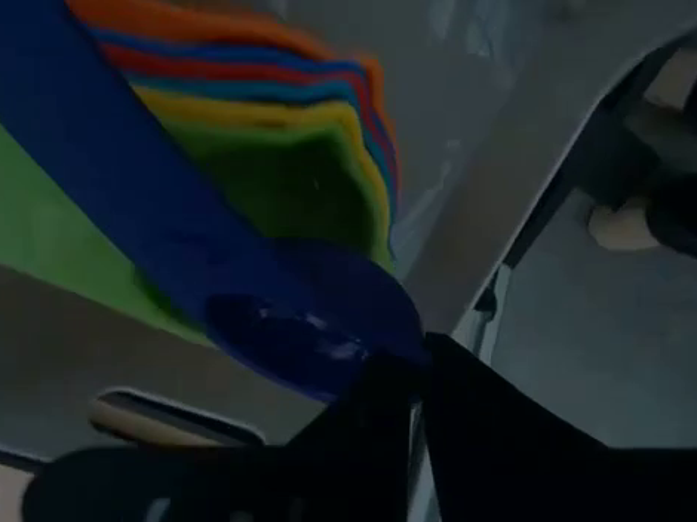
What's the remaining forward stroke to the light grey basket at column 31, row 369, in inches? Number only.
1.3
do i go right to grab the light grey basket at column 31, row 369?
No
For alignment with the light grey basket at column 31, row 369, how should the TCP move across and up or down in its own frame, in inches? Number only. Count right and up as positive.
(-4.6, -1.0)
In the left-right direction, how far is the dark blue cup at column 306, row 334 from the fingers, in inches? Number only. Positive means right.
-1.0
